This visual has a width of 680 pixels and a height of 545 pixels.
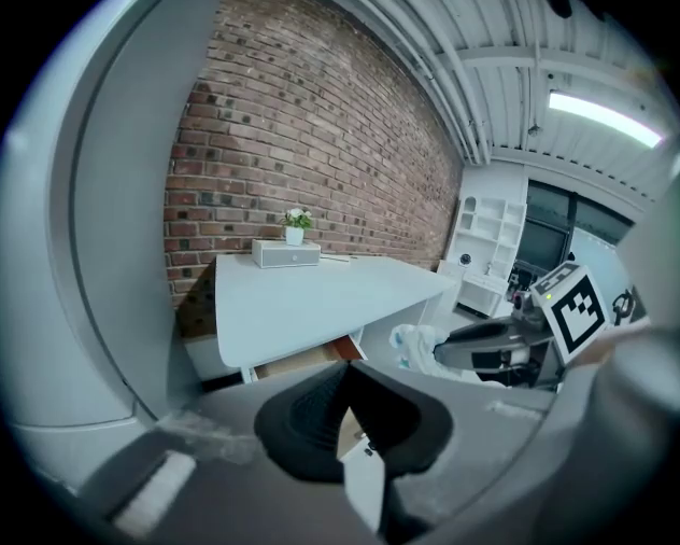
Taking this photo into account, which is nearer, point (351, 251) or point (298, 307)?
point (298, 307)

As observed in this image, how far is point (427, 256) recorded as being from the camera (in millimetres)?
2036

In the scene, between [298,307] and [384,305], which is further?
[384,305]

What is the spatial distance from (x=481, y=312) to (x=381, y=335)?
2346 mm

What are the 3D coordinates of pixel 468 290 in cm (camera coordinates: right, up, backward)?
(212.8, -28.1, -224.4)

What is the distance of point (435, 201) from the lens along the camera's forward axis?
1.702 metres

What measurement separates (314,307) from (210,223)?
0.562m

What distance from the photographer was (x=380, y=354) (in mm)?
992

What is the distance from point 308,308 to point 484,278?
2.331m

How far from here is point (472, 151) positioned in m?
1.630

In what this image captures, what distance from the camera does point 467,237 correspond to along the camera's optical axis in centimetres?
213.8

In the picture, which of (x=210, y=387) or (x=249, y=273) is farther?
(x=210, y=387)

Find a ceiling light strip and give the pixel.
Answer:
[600, 113]

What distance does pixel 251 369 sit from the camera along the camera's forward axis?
275 millimetres

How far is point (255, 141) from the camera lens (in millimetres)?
526

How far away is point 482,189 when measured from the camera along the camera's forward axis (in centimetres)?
197.5

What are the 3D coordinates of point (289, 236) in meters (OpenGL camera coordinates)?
(-0.193, 0.140, -0.607)

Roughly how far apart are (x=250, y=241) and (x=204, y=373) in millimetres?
754
